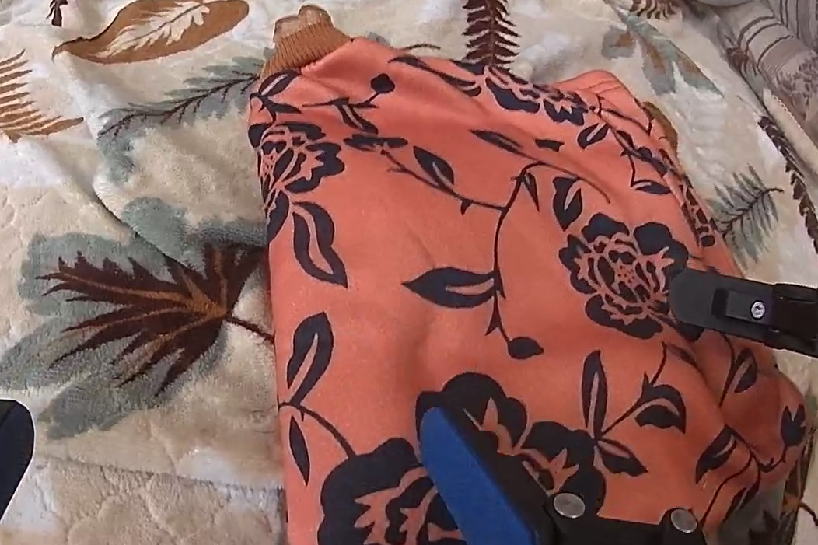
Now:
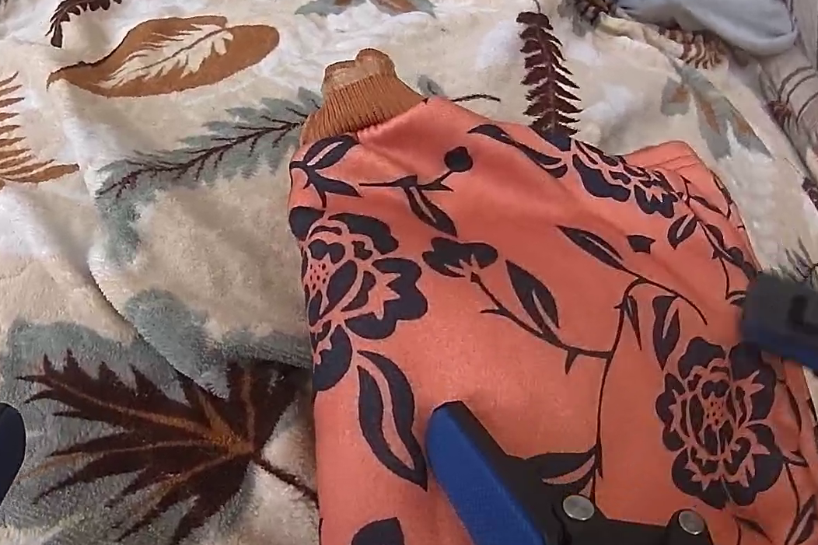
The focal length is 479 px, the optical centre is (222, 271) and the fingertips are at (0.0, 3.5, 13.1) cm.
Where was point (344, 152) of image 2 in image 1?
[289, 82]
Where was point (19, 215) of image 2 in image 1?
[35, 157]
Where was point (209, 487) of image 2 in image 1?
[191, 342]
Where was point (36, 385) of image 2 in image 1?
[52, 281]
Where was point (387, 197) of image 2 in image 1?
[324, 112]
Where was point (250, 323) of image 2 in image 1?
[220, 213]
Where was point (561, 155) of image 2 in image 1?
[475, 79]
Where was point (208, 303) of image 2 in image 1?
[188, 204]
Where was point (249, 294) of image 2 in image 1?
[221, 198]
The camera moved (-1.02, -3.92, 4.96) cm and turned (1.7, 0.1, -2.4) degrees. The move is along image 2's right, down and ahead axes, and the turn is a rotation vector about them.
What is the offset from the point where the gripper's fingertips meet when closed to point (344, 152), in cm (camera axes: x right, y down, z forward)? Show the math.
Match in image 1: (289, 82)
Lens distortion: too large to triangulate
Estimated depth ≈ 17.4 cm
Right of the camera ≈ 4.7 cm
Down from the camera ≈ -4.5 cm
From the fingertips = (right, down, depth) - fingertips = (4.7, -4.5, 17.4) - (0.0, 3.5, 13.1) = (4.7, -8.0, 4.3) cm
Between the fingers? no
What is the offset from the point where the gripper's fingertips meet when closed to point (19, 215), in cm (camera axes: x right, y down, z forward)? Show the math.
Match in image 1: (35, 157)
Lens distortion: too large to triangulate
Estimated depth ≈ 23.0 cm
Right of the camera ≈ -10.4 cm
Down from the camera ≈ -2.9 cm
From the fingertips = (right, down, depth) - fingertips = (-10.4, -2.9, 23.0) - (0.0, 3.5, 13.1) = (-10.4, -6.4, 9.9) cm
Between the fingers? no
